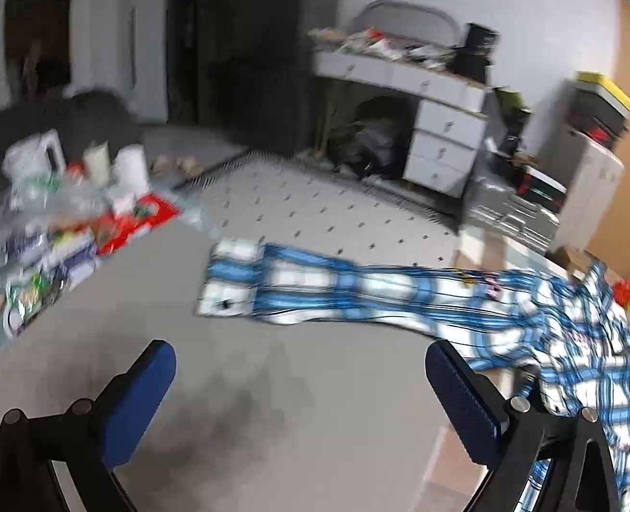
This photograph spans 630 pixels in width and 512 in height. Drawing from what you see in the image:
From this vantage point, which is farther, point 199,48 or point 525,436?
point 199,48

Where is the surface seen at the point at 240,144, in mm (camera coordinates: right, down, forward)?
(-496, -753, 1857)

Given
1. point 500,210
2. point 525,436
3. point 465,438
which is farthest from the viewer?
point 500,210

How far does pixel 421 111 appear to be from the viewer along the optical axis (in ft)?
4.286

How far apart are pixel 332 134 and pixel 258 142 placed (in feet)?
1.554

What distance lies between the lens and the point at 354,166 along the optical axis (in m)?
1.713

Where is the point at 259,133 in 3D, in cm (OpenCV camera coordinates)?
(-34.9, -78.0, 175.2)

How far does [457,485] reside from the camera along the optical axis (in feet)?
0.537

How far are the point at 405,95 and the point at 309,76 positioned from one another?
54.4 cm

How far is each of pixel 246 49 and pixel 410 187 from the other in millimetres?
1304

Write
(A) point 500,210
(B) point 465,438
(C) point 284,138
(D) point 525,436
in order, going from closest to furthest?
1. (D) point 525,436
2. (B) point 465,438
3. (A) point 500,210
4. (C) point 284,138

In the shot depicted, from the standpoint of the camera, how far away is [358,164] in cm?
169.4

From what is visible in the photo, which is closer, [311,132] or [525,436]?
[525,436]

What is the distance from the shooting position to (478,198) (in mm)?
1252

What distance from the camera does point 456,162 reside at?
1.359 metres

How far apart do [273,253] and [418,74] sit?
4.642 ft

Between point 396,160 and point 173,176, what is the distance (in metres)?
1.240

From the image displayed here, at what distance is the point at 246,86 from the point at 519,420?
1969mm

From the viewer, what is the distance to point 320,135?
5.679 feet

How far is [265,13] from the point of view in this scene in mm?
1267

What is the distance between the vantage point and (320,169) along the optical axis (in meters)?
1.742

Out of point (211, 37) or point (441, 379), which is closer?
point (441, 379)

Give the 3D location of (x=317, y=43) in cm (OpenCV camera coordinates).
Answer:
(3.0, -120.3, 136.0)
